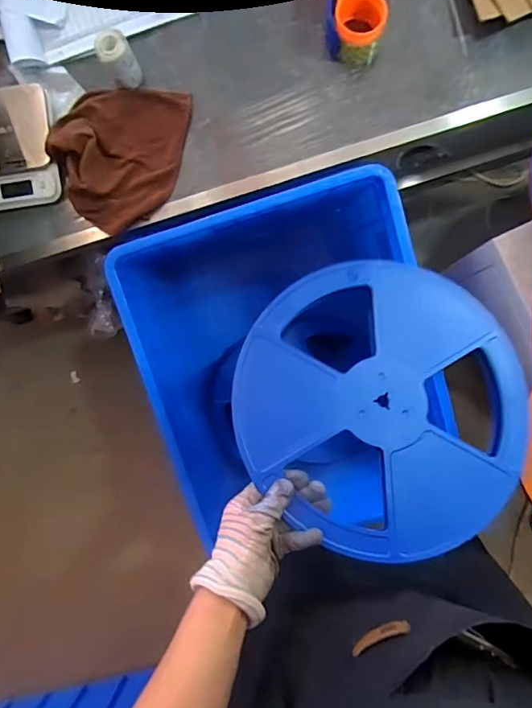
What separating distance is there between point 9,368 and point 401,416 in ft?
3.984

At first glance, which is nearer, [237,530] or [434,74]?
[237,530]

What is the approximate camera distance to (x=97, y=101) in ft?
2.582

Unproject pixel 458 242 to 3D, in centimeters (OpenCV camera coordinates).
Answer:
(51.3, -29.7, 125.8)

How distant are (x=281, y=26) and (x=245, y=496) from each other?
76.3 centimetres

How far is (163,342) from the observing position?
0.976 metres

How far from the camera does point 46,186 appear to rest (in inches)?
31.29

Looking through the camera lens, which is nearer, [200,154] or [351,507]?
[200,154]

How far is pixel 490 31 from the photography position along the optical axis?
78.7cm

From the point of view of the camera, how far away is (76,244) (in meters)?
0.852

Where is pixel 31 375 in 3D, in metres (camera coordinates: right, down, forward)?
(-0.683, 0.063, 1.366)

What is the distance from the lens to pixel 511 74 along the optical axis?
31.48 inches

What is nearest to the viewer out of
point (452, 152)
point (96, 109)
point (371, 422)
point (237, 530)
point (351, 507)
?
point (237, 530)

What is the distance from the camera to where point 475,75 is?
31.36 inches

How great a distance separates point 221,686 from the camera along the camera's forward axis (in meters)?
0.384

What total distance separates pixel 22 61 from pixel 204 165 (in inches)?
13.92

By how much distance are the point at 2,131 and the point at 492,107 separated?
798 mm

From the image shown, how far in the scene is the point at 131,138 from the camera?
0.818m

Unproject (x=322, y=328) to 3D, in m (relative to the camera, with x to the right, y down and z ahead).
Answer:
(0.121, -0.054, 1.009)

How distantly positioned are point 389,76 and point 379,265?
0.471 metres

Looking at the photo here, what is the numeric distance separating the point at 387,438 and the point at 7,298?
3.013ft

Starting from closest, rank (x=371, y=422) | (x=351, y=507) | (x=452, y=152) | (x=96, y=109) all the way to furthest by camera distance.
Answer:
(x=371, y=422) → (x=96, y=109) → (x=351, y=507) → (x=452, y=152)
